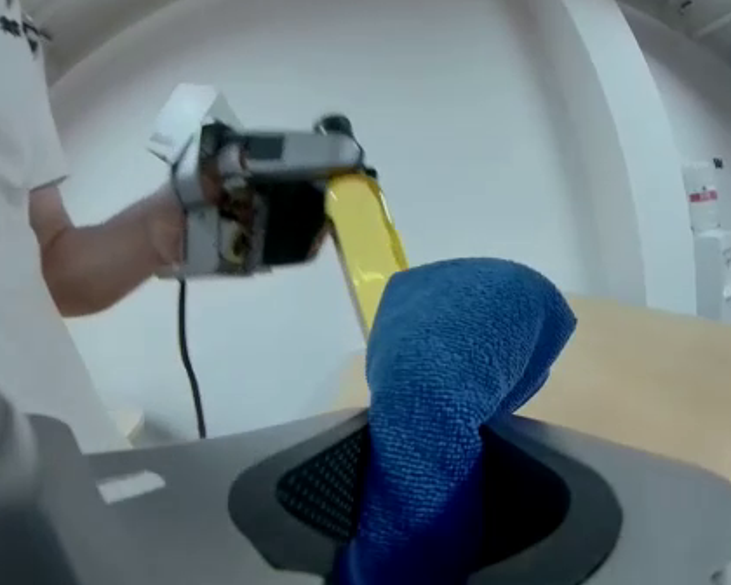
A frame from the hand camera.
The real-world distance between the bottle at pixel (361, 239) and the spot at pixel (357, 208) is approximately 2 cm.
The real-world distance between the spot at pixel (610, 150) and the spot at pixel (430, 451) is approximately 139 cm.
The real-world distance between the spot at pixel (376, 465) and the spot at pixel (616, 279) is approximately 142 cm.
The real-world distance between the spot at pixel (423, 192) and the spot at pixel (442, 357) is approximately 100 cm.
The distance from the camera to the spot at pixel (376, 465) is 9 cm.
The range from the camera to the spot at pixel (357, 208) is 17 cm.
